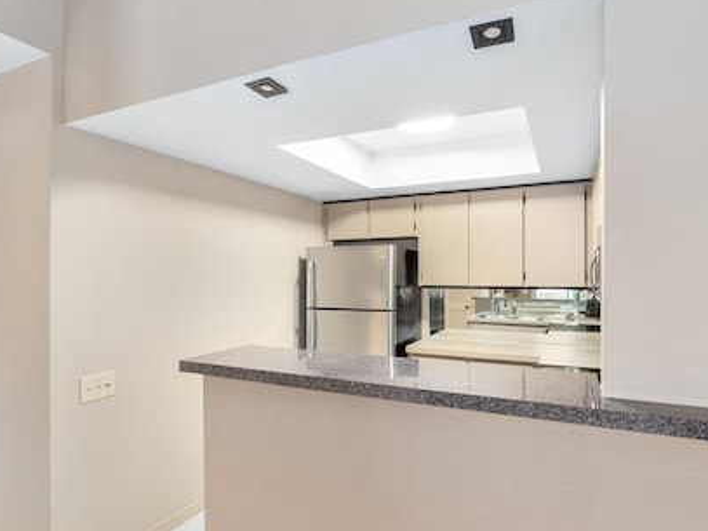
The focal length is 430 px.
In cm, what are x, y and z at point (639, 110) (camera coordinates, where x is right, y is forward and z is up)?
(63, 94, 34)

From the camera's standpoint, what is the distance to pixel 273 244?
3.17 metres

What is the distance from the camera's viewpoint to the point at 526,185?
10.1ft

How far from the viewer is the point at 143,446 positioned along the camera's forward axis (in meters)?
2.20

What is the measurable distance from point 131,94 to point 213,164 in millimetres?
875

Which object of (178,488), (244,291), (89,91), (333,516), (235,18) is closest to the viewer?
(333,516)

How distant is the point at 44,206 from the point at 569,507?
214 centimetres

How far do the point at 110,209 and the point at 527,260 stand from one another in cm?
260

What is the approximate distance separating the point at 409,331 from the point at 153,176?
207 centimetres

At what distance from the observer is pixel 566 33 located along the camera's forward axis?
119 cm

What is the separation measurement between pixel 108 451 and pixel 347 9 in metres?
2.13

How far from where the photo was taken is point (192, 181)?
8.31 ft

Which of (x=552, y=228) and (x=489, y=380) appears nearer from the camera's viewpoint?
(x=489, y=380)

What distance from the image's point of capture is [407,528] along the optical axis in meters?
1.12

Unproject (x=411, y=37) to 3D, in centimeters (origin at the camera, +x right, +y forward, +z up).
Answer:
(16, 122, 64)

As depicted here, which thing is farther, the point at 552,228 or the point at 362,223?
the point at 362,223

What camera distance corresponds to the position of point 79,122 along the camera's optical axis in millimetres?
1878

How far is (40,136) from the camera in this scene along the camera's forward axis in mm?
1868

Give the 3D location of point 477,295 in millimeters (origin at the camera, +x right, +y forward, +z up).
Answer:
(966, 3312, -234)

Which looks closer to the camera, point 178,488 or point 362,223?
point 178,488

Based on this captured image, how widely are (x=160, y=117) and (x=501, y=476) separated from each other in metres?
1.82

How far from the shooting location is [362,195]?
351cm

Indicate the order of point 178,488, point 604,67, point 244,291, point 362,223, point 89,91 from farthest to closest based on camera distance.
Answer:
point 362,223, point 244,291, point 178,488, point 89,91, point 604,67
